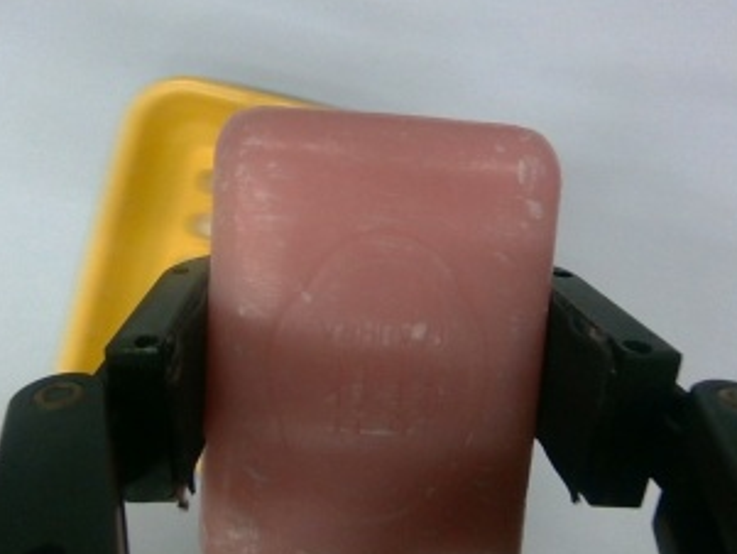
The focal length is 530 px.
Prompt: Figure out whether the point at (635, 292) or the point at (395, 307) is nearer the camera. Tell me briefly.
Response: Looks like the point at (395, 307).

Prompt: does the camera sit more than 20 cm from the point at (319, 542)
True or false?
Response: False.

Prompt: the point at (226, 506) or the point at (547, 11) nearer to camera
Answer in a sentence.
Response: The point at (226, 506) is nearer the lens.

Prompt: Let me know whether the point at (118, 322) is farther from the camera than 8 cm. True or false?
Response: True.

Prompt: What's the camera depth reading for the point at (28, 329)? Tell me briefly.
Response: Roughly 20 cm from the viewpoint.

